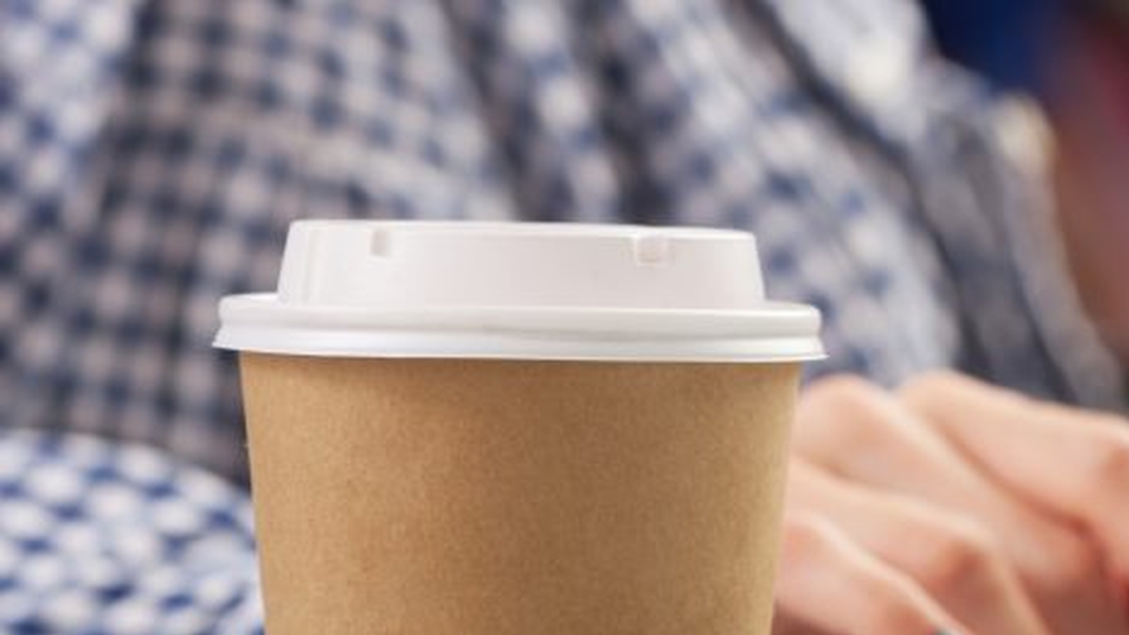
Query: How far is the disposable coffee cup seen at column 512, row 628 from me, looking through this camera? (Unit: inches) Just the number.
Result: 20.9
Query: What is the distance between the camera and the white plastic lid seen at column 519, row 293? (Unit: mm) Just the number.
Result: 528
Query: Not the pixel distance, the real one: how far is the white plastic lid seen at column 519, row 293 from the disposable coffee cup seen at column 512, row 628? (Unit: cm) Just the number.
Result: 4.8
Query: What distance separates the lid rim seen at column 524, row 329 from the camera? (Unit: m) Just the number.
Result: 0.522
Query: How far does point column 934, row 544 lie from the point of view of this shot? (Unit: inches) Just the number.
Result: 30.8
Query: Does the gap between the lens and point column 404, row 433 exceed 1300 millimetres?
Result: No
